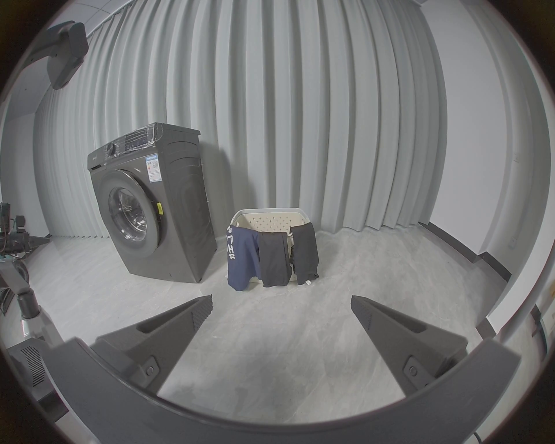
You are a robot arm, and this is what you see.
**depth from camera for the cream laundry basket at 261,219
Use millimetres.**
902 millimetres.

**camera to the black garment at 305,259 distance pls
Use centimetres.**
68.5 centimetres.

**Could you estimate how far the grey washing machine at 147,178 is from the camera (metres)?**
0.502 metres.

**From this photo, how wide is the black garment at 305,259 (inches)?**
5.0 inches.

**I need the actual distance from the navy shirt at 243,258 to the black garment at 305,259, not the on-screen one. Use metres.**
0.281 metres.

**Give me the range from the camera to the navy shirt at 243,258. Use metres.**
0.658 metres.

